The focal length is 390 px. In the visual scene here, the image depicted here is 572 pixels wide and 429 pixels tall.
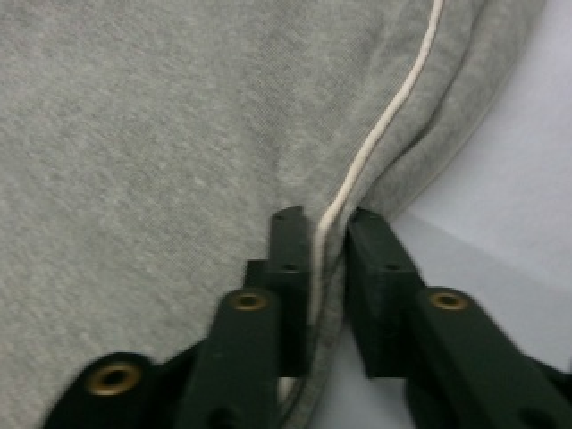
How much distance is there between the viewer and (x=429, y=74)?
0.304 ft

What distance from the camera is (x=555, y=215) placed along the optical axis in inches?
4.15

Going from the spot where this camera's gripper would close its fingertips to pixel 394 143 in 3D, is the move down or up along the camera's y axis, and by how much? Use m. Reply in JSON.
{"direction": "up", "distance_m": 0.022}

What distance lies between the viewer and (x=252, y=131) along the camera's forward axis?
10.9 cm

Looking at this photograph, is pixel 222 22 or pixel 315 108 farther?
pixel 222 22

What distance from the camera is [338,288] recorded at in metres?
0.086

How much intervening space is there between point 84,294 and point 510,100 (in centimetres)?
13.9

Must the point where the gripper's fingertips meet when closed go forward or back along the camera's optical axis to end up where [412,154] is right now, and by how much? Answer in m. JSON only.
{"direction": "back", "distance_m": 0.021}

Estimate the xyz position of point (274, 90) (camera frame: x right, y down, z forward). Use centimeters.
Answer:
(-0.3, -3.6, 11.2)

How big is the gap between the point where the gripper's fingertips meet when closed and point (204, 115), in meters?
0.053

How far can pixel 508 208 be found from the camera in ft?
0.358

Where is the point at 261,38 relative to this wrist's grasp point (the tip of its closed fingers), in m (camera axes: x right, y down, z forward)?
(-0.018, -0.063, 0.013)

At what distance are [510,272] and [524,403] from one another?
6.4cm

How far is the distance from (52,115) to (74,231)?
5.6 cm

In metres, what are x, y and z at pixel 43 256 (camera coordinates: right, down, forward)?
(-0.070, 0.012, 0.113)

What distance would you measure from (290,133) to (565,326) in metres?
0.084

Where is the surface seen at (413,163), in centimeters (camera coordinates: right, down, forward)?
(3.0, -1.2, 9.2)

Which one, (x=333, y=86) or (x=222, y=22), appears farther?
(x=222, y=22)

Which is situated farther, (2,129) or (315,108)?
(2,129)

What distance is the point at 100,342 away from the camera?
95 millimetres

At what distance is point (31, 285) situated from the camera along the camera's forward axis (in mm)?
108

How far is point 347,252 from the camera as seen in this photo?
0.279 ft

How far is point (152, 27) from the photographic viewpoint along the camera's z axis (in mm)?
161

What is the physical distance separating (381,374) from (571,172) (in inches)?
3.37

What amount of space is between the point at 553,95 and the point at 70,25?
0.188 m
